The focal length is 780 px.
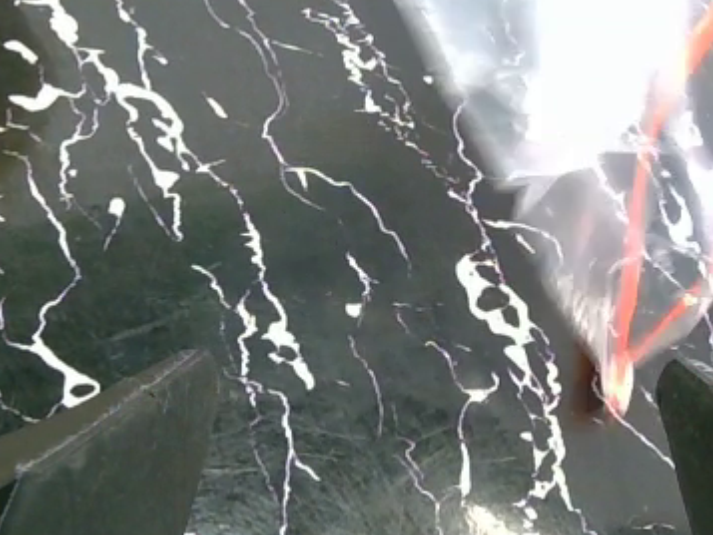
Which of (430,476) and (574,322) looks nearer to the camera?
(430,476)

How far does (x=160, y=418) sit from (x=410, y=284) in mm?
190

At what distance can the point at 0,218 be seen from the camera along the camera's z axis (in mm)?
264

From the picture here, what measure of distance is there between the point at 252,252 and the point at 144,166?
4.9cm

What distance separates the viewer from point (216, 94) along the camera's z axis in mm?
314

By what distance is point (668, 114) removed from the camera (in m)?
0.41

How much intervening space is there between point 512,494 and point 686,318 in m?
0.14

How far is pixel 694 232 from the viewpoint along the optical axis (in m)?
0.38

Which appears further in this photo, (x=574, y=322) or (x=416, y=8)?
(x=416, y=8)

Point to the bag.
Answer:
[648,34]

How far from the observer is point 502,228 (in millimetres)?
338

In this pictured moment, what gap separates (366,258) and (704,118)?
0.799 feet

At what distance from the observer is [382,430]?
278 millimetres

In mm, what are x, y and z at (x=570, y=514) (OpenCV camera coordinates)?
(82, 95, 289)

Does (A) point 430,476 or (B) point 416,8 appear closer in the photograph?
(A) point 430,476

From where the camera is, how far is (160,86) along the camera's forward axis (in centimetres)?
30.7

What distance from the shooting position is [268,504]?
0.25 meters

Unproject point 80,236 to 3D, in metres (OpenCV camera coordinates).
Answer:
(-0.090, -0.010, 0.270)
